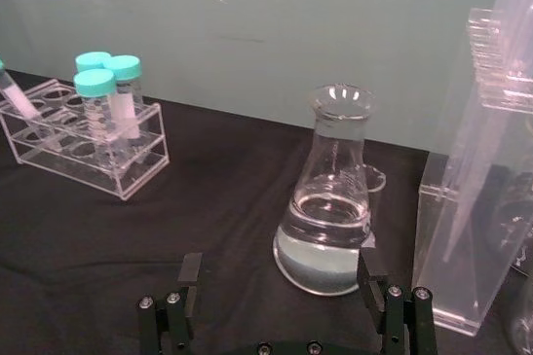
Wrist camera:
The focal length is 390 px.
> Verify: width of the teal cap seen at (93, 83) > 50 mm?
No
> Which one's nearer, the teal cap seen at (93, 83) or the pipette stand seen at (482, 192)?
The pipette stand
